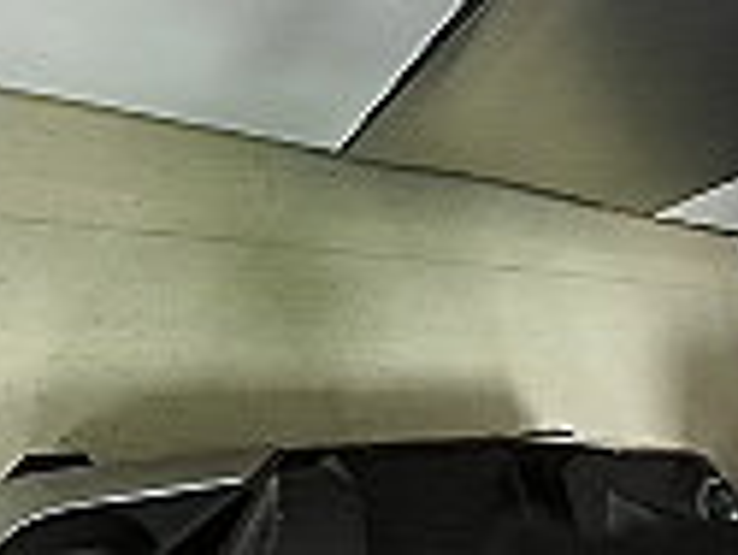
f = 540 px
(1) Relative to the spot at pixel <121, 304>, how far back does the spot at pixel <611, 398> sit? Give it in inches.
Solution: Along the viewing axis, the spot at pixel <611, 398> lies beyond the spot at pixel <121, 304> by 13.0 inches.
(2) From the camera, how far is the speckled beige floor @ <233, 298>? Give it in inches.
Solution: Along the camera's viewing axis, the speckled beige floor @ <233, 298> is 26.0 inches out.
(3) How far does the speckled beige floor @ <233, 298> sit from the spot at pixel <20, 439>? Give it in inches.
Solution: Straight-line distance, the spot at pixel <20, 439> to the speckled beige floor @ <233, 298>: 10.3 inches.
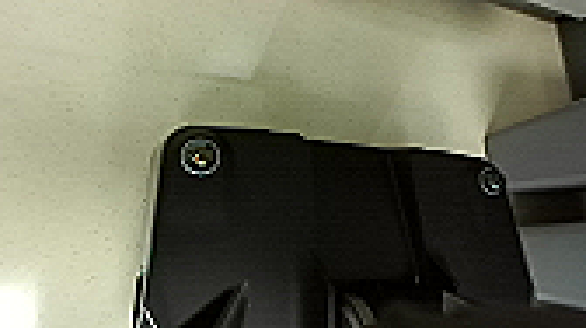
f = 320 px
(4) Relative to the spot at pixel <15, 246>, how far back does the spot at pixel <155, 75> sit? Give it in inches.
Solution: Along the viewing axis, the spot at pixel <155, 75> lies beyond the spot at pixel <15, 246> by 5.9 inches.
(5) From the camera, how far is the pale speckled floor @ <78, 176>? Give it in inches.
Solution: Along the camera's viewing axis, the pale speckled floor @ <78, 176> is 26.0 inches out.
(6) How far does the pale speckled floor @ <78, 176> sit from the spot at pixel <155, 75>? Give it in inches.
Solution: Straight-line distance, the spot at pixel <155, 75> to the pale speckled floor @ <78, 176>: 11.1 inches.
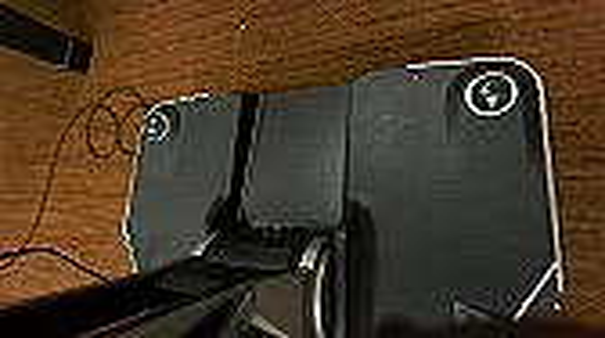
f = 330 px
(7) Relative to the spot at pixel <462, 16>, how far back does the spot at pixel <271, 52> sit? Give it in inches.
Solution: Along the viewing axis, the spot at pixel <271, 52> lies beyond the spot at pixel <462, 16> by 6.0 inches.
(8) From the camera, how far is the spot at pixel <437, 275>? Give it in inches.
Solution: Along the camera's viewing axis, the spot at pixel <437, 275> is 15.2 inches out.
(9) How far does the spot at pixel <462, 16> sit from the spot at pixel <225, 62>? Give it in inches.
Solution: Straight-line distance, the spot at pixel <225, 62> to the spot at pixel <462, 16>: 21.8 inches.
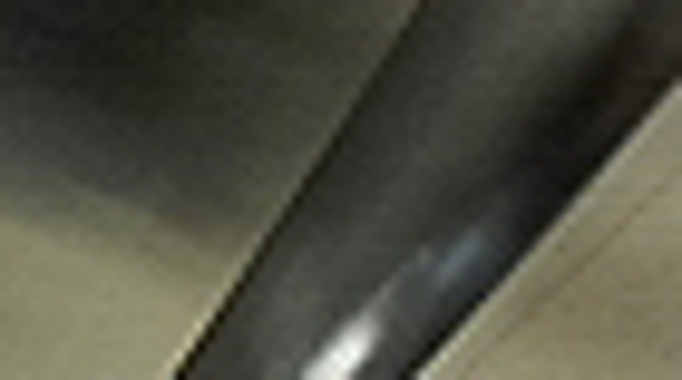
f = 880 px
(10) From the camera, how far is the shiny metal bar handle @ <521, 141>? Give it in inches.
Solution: Along the camera's viewing axis, the shiny metal bar handle @ <521, 141> is 5.5 inches out.
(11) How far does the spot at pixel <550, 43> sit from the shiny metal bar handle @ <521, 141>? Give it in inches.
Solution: Straight-line distance, the shiny metal bar handle @ <521, 141> to the spot at pixel <550, 43>: 0.6 inches.
